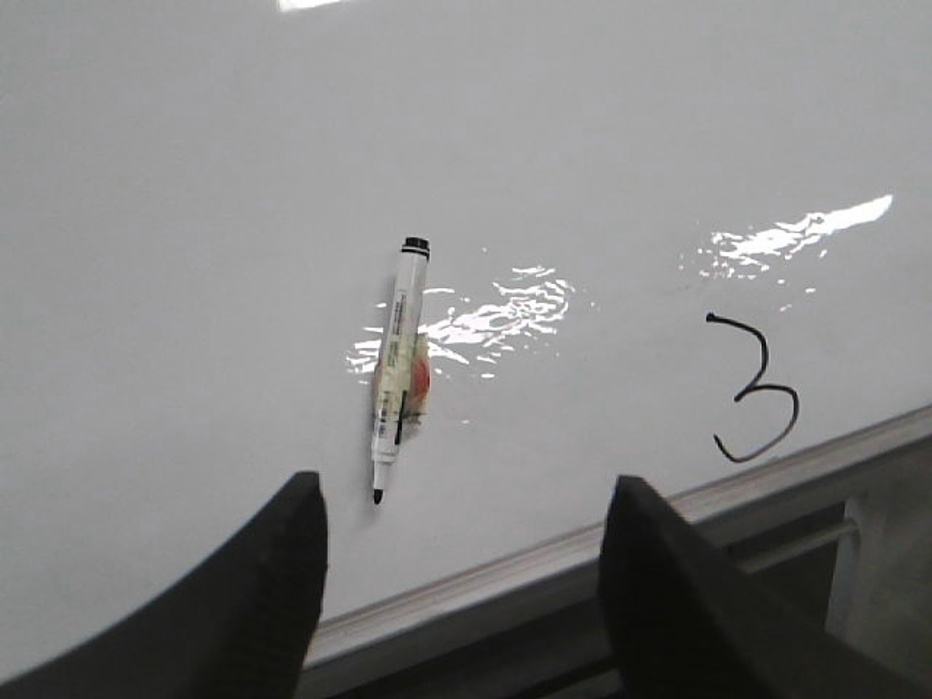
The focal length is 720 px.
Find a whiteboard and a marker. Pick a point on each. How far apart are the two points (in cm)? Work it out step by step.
Whiteboard: at (616, 171), depth ≈ 43.2 cm
Marker: at (396, 357), depth ≈ 37.4 cm
Difference across the image ≈ 16.7 cm
Depth difference = 43.2 − 37.4 = 5.8 cm
Total distance = √(difference across the image² + depth difference²) = √(16.7² + 5.8²) = 17.7 cm
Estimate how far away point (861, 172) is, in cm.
46.4
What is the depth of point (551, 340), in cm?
41.4
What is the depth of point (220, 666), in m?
0.067
